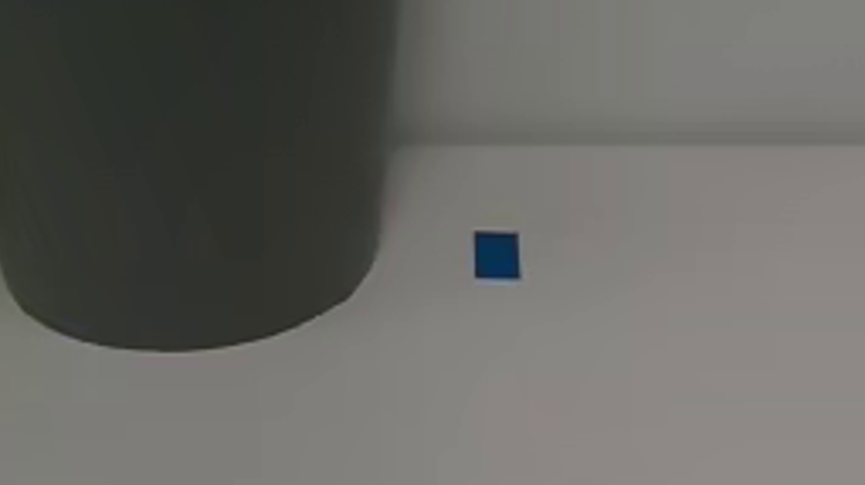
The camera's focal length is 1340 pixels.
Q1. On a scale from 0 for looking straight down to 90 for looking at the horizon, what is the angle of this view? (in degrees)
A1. 59

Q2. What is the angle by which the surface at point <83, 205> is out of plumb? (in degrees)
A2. 5

